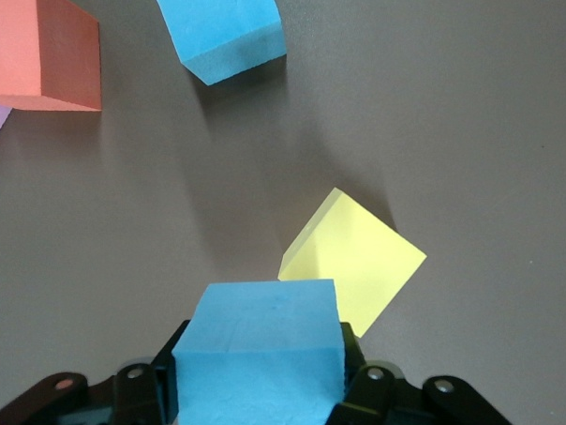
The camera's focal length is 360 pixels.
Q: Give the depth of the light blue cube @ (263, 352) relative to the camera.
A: 120 millimetres
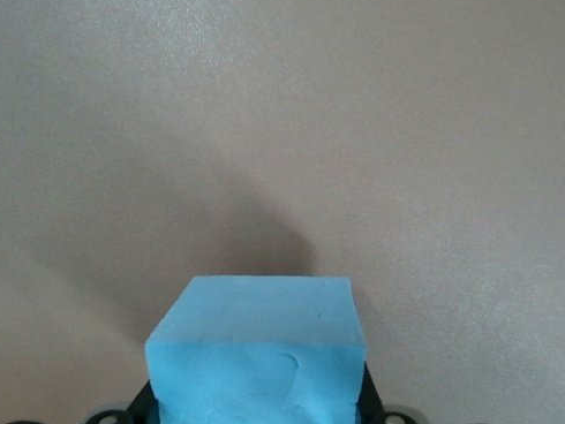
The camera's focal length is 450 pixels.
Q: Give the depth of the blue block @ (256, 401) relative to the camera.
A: 122 millimetres
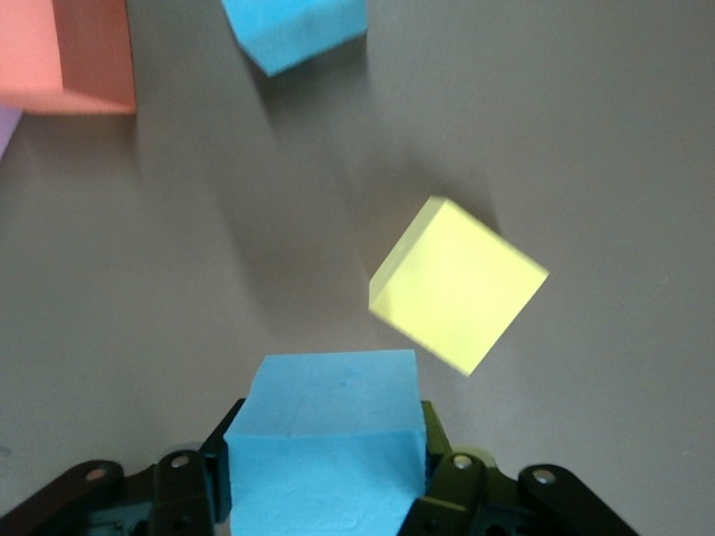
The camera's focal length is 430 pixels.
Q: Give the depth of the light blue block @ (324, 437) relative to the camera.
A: 121 millimetres
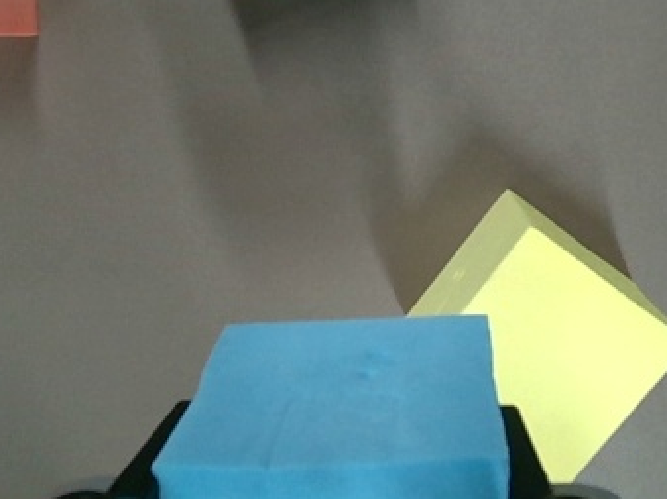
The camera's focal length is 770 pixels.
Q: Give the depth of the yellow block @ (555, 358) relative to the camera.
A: 226 millimetres
